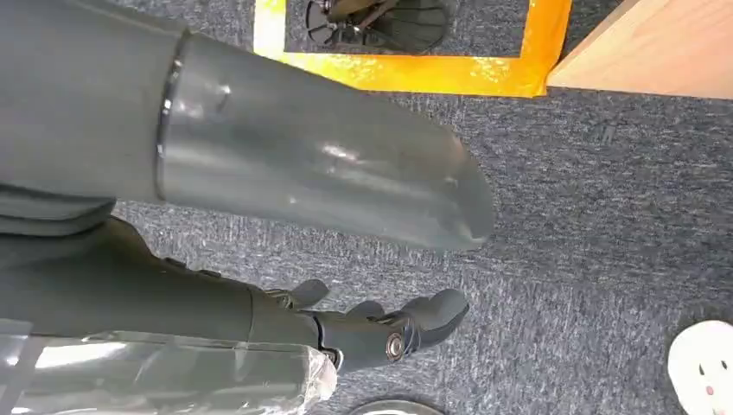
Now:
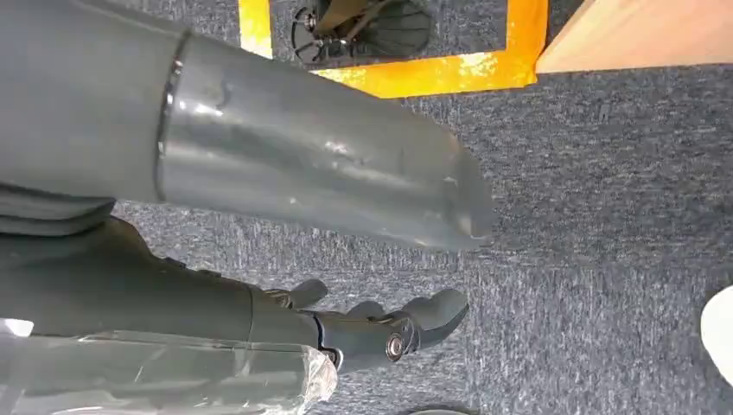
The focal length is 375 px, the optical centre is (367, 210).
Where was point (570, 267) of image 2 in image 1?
[552, 282]
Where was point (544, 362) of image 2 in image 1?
[513, 369]
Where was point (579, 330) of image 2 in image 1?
[551, 344]
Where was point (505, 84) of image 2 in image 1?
[513, 92]
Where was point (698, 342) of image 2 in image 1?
[664, 370]
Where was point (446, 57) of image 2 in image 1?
[459, 57]
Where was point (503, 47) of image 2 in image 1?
[517, 54]
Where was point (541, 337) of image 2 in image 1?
[514, 345]
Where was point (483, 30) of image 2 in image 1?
[500, 34]
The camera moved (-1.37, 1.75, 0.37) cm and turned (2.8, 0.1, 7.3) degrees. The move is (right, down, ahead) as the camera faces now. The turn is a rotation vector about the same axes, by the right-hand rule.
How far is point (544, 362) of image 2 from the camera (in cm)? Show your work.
Match in image 1: (513, 369)
Lens distortion: small
Without the rotation = (513, 369) rotated by (-2.8, -0.1, -7.3) degrees = (536, 370)
Disparity in x = 536 - 544 = -8 px, too small to triangulate
Estimated depth: about 68.8 cm
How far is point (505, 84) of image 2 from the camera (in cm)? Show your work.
Match in image 1: (513, 92)
Lens distortion: small
Without the rotation = (513, 92) rotated by (-2.8, -0.1, -7.3) degrees = (495, 95)
Disparity in y = 95 - 84 = 11 px
Pixels from centre = 95 - 210 = -115 px
Depth = (focal length * move down - pixels from centre * move ahead) / disparity = (375 * 1.75 - (-115) * 0.37) / 11 = (656.25 - (-42.55)) / 11 = 698.8 / 11 = 63.5 cm
